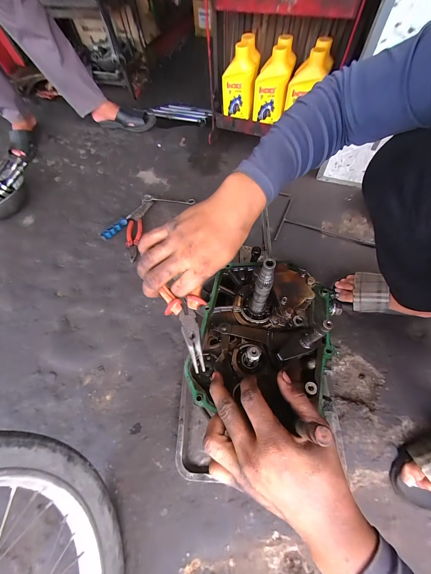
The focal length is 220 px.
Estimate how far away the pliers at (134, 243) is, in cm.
75.8
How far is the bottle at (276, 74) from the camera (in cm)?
72.6
